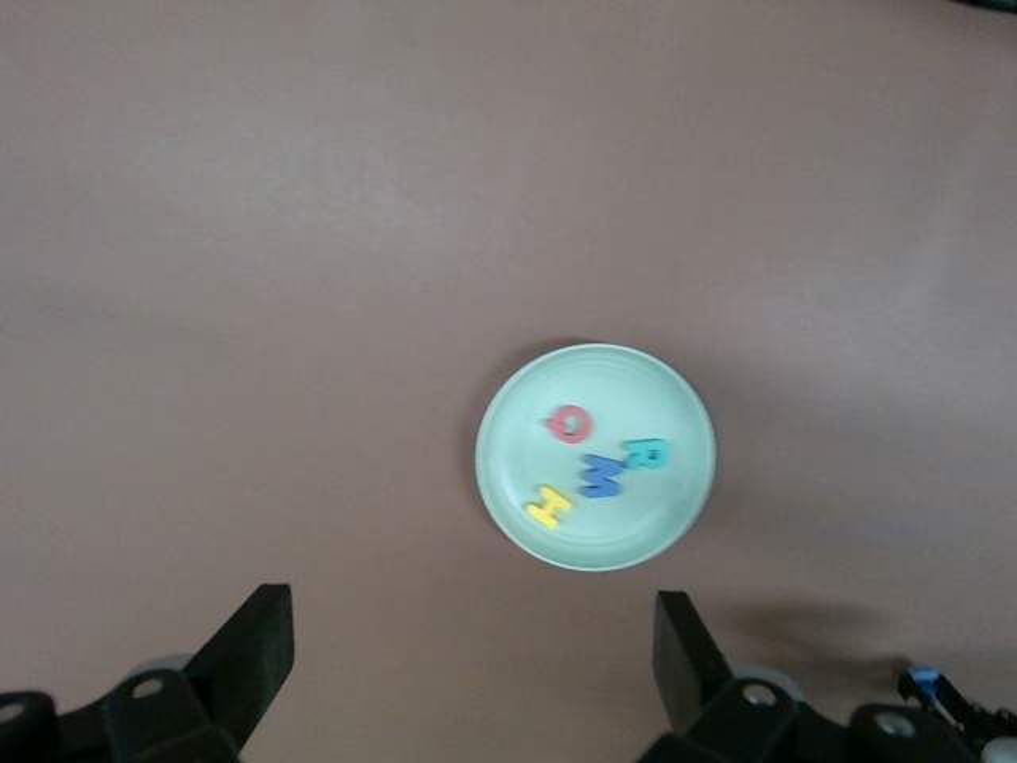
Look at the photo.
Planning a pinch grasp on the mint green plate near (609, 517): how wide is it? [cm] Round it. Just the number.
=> 20
